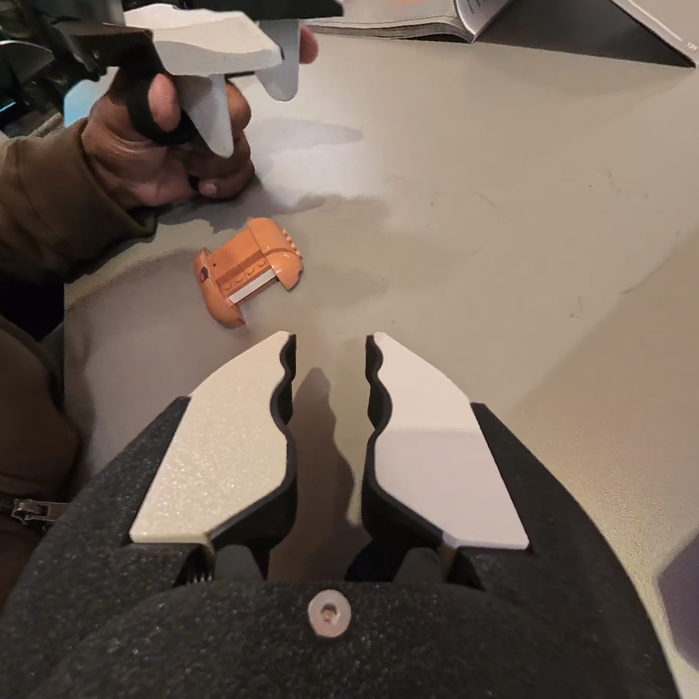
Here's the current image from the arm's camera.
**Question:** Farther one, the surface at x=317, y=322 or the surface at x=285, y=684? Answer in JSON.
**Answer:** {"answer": "surface at x=317, y=322"}

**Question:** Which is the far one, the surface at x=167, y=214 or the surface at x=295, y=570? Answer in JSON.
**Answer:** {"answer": "surface at x=167, y=214"}

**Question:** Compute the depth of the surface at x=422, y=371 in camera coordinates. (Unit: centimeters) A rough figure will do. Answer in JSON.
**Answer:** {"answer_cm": 11}

